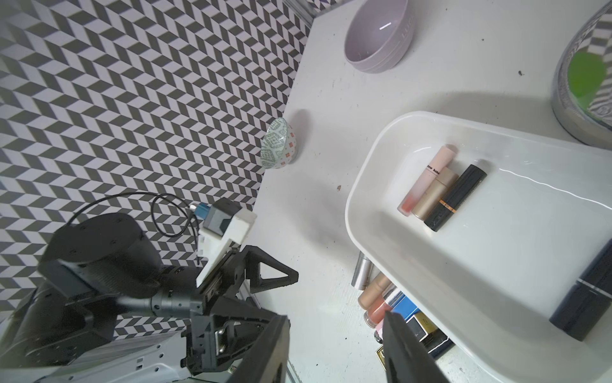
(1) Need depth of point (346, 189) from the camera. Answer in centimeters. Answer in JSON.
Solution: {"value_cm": 37.7}
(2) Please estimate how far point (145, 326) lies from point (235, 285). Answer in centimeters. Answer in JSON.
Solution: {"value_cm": 53.1}
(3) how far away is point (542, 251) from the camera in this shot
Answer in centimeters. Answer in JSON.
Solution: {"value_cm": 19.2}
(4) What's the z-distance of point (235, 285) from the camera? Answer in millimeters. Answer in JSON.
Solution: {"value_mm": 269}
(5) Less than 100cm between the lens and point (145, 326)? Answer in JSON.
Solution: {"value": true}
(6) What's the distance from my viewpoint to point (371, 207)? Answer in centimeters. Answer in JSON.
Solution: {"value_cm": 31.4}
